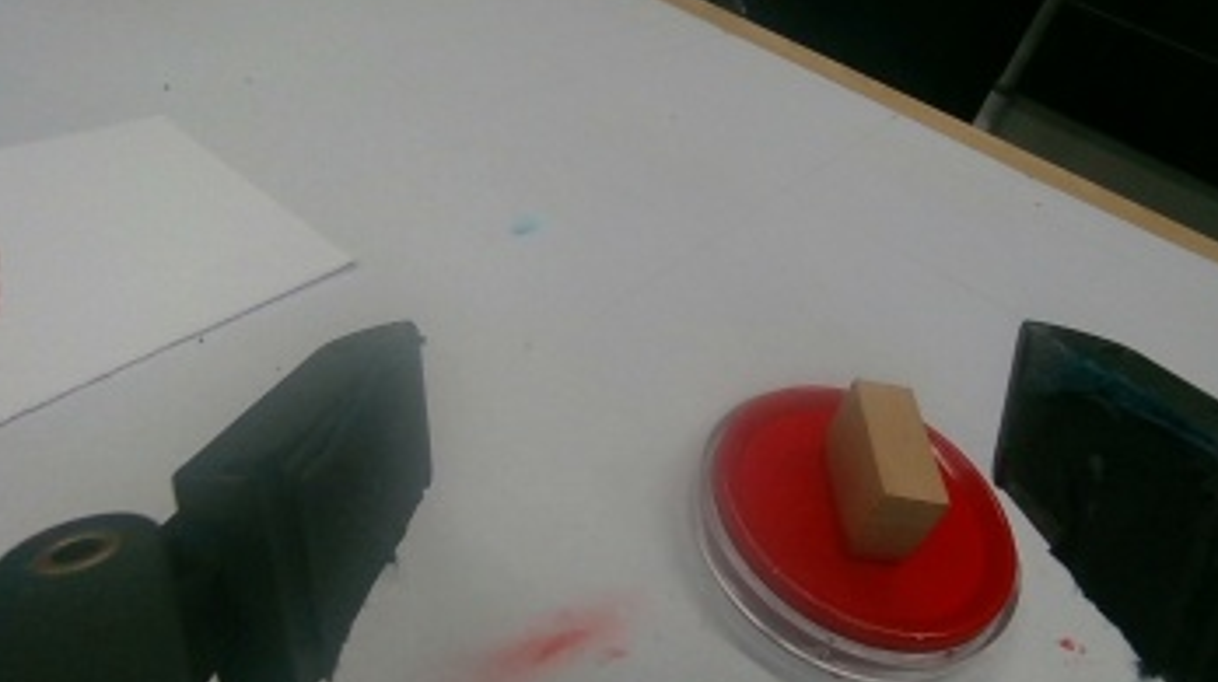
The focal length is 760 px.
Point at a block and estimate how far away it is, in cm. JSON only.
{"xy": [883, 466], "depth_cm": 16.1}
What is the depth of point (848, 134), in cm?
39.8
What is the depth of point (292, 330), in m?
0.20
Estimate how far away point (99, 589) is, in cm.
5.5
